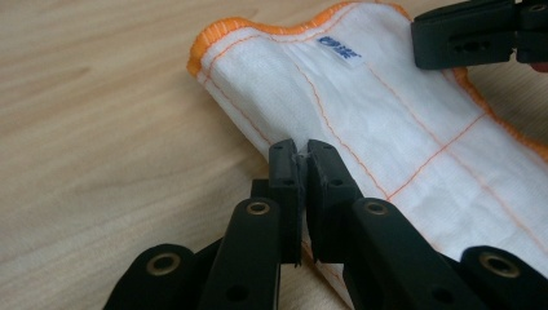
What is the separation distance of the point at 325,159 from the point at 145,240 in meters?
0.07

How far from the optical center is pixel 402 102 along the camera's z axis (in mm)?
135

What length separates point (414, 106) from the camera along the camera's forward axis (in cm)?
13.5

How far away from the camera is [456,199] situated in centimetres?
12.3

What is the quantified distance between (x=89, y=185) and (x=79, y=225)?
0.02 m

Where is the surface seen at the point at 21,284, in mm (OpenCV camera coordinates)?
(-83, 43, 92)

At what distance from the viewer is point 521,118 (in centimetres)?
16.1

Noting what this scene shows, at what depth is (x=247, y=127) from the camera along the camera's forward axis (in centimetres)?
10.4

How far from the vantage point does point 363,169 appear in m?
0.11

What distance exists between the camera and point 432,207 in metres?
0.10

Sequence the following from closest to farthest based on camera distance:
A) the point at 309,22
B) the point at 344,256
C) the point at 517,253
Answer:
1. the point at 344,256
2. the point at 517,253
3. the point at 309,22

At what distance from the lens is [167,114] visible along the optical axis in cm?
12.9

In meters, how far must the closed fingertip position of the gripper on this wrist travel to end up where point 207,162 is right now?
0.04

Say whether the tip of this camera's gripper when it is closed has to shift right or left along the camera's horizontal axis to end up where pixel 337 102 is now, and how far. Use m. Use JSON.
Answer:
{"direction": "right", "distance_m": 0.018}

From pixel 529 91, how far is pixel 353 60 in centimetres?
12.0

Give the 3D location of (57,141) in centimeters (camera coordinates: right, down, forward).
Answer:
(-9.0, -0.6, 11.6)

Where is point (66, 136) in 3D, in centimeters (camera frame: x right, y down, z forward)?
(-8.7, -0.8, 11.7)

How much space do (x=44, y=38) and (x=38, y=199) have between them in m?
0.09

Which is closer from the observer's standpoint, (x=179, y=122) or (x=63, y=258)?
(x=63, y=258)

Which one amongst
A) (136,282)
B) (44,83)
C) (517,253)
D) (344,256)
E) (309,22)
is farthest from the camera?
(309,22)

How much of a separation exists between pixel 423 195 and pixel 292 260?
0.199 feet

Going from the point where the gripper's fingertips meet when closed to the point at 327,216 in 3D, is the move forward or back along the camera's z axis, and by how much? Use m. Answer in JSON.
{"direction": "back", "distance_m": 0.038}

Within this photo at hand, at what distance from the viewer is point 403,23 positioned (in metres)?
0.16

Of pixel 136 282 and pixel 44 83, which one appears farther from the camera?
pixel 44 83

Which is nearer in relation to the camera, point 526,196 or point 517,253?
point 517,253

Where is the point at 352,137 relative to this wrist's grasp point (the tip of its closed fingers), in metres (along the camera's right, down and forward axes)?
(0.022, -0.015, 0.001)
